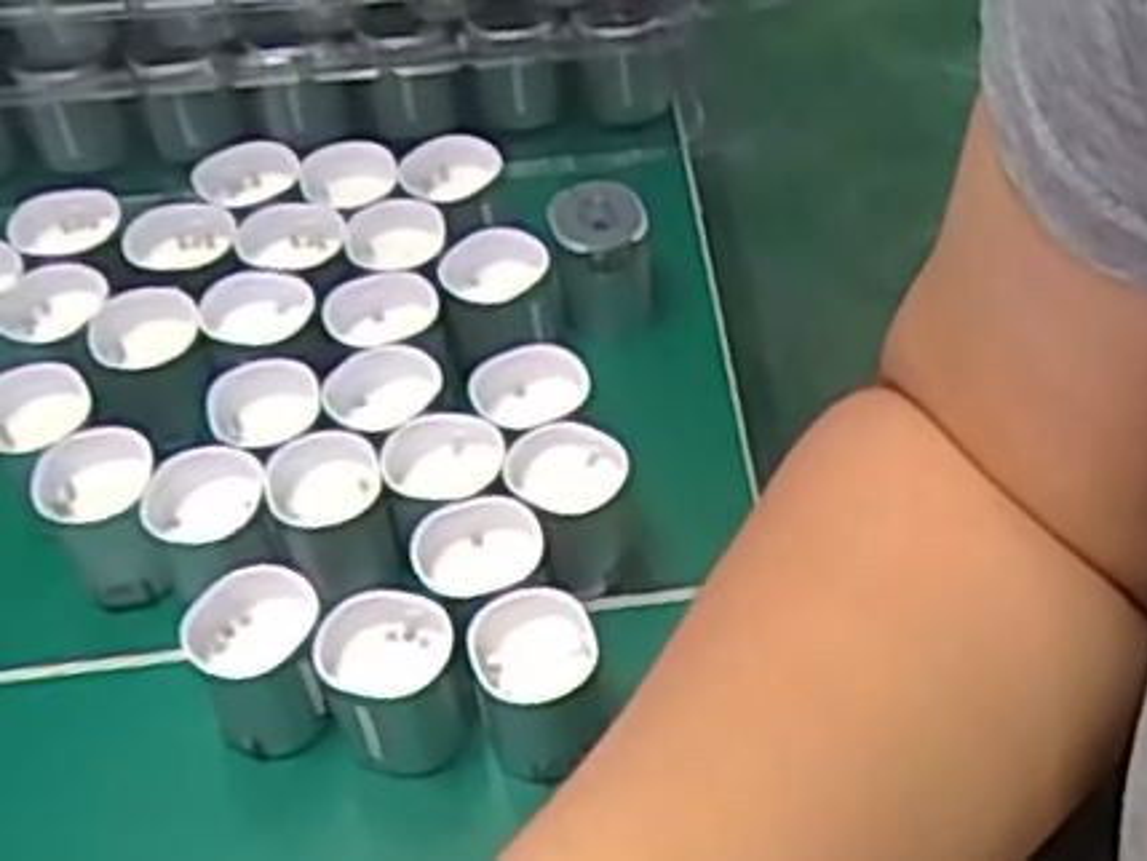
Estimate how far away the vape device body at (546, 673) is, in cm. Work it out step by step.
Edges: (516, 590), (562, 779)
True size ≈ 4.6 cm
Size in pixels = sqrt((562 - 516)^2 + (779 - 590)^2) = 195 px
Focal length ≈ 1590 px
Distance from the camera = focal length * true size / size in pixels = 1590 * 4.6 / 195 = 37.5 cm
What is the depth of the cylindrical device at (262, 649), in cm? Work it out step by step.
Edges: (259, 563), (259, 759)
True size ≈ 4.6 cm
Size in pixels = 759 - 563 = 196 px
Distance from the camera = focal length * true size / size in pixels = 1590 * 4.6 / 196 = 37.3 cm
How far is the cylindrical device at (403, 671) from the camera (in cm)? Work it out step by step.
Edges: (392, 590), (392, 775)
True size ≈ 4.3 cm
Size in pixels = 775 - 590 = 185 px
Distance from the camera = focal length * true size / size in pixels = 1590 * 4.3 / 185 = 37.0 cm
